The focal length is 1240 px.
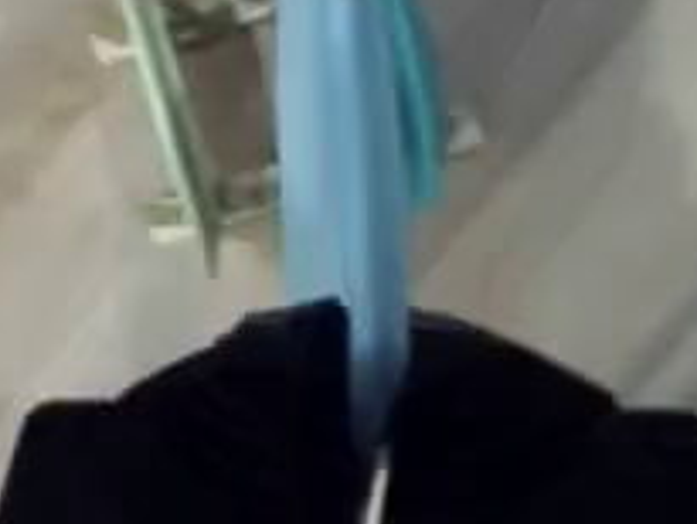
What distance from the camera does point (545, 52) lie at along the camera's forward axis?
45.6 centimetres

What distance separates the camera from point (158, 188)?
469mm

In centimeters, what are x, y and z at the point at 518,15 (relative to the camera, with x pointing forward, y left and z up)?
(45.6, -6.2, 9.1)

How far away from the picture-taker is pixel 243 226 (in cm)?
46.7

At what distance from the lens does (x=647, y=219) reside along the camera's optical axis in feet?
1.499

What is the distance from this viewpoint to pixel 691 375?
45.9 centimetres

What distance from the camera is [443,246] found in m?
0.463

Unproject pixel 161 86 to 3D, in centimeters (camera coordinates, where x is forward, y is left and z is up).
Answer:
(34.4, 5.2, 4.9)

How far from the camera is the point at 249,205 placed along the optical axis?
452 millimetres

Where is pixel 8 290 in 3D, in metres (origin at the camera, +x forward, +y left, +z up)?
(0.476, 0.130, -0.011)

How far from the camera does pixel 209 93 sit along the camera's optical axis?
1.526 feet

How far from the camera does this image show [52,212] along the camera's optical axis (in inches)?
18.61

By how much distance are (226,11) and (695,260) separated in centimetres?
19.4
